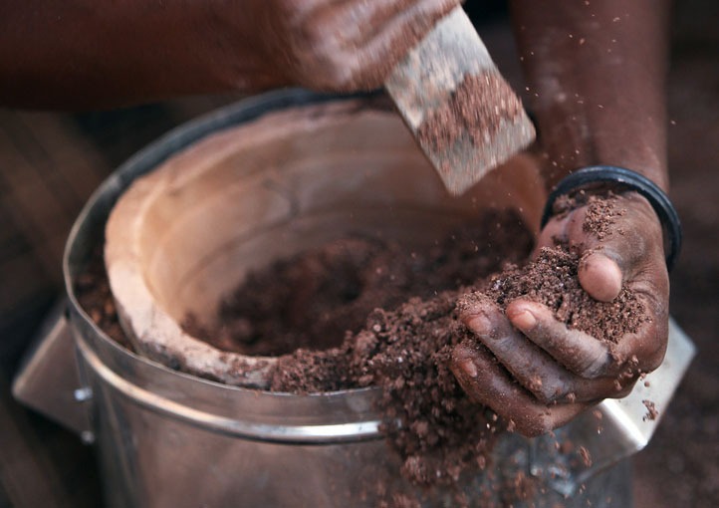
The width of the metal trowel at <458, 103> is 46 millimetres.
